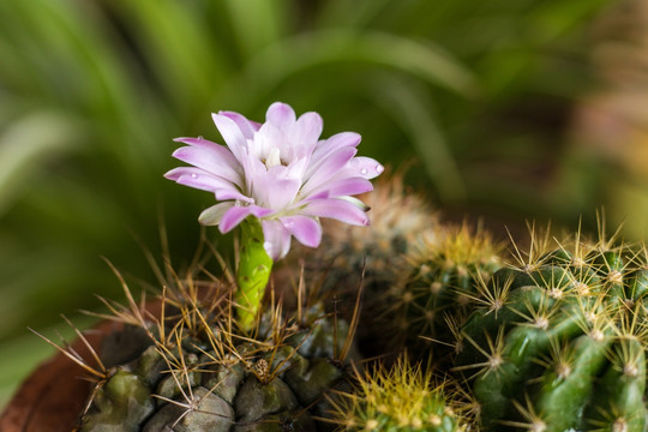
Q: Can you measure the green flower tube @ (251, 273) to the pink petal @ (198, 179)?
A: 28 mm
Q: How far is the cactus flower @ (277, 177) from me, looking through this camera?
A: 195 mm
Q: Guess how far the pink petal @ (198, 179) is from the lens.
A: 195 mm
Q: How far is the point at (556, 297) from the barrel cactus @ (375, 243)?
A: 70 mm
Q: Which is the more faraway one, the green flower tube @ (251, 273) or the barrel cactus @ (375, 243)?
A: the barrel cactus
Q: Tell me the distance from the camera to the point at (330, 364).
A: 218 mm
